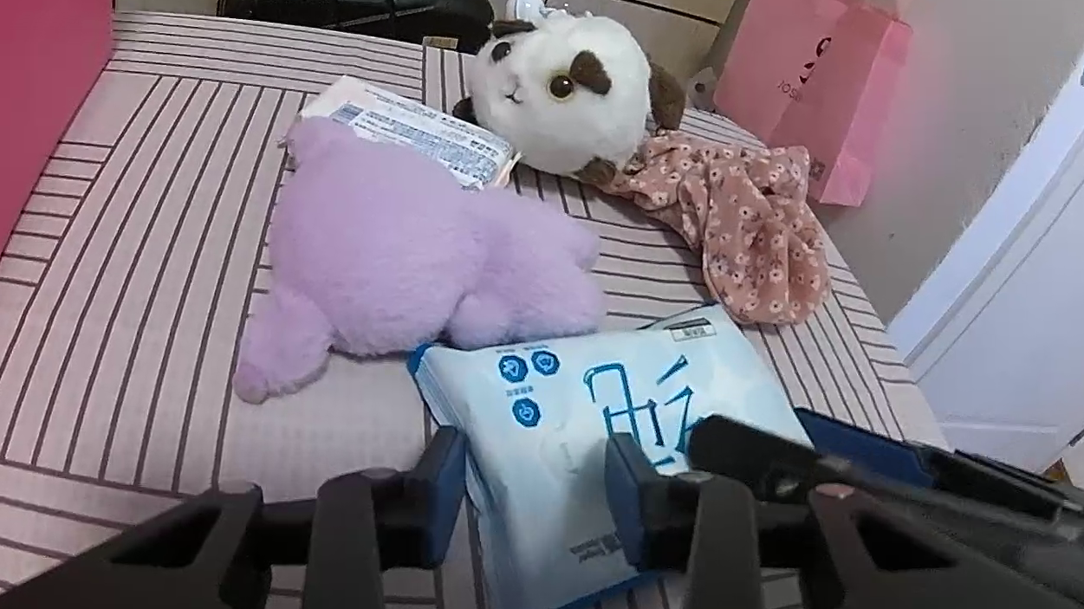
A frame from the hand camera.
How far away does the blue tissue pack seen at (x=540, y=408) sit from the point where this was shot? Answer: Roughly 0.17m
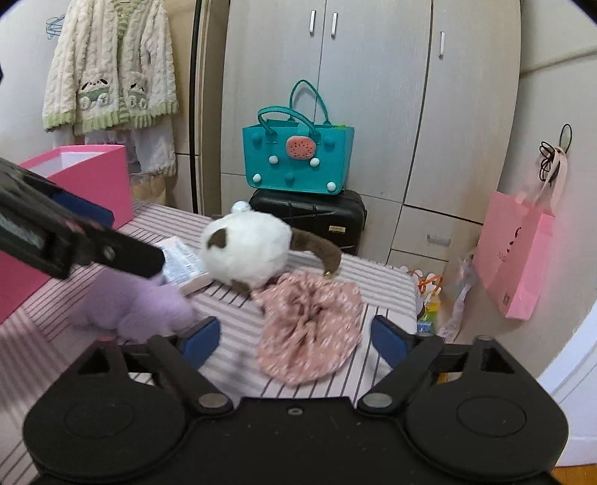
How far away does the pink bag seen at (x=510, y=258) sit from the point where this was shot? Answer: Roughly 0.54m
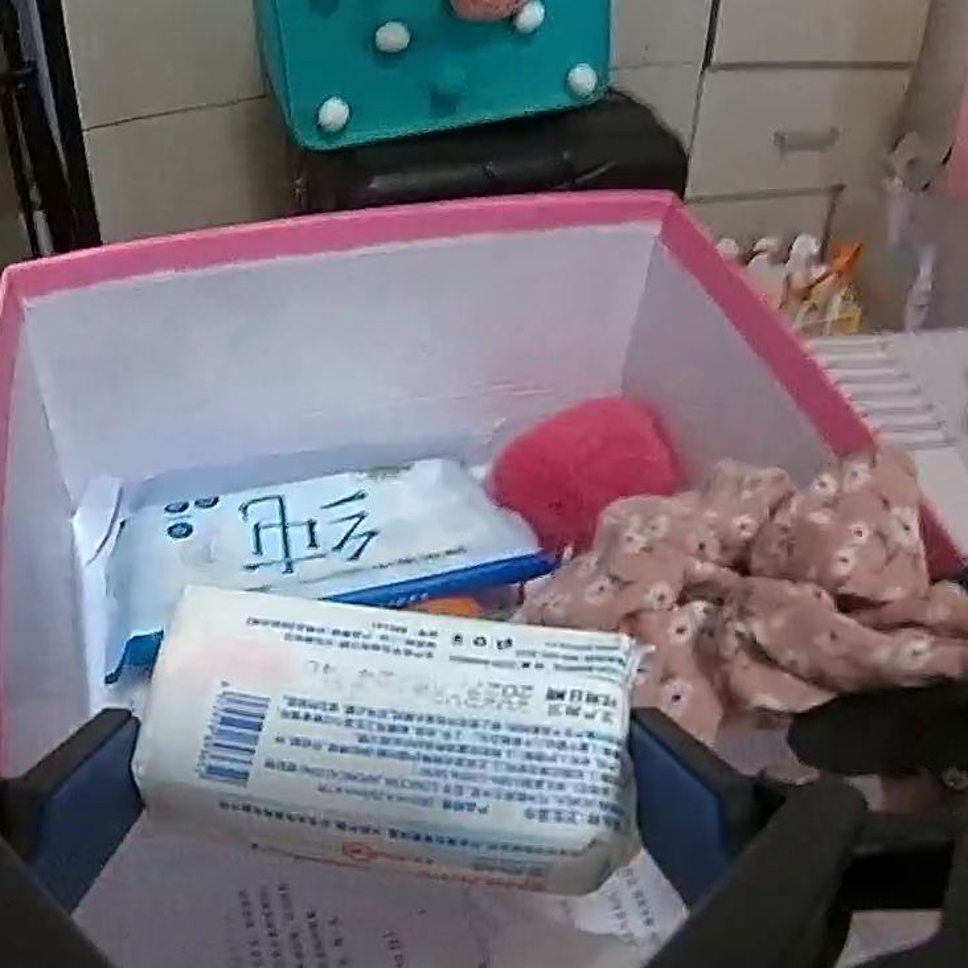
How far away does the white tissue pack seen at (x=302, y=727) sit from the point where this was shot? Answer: Roughly 0.15m
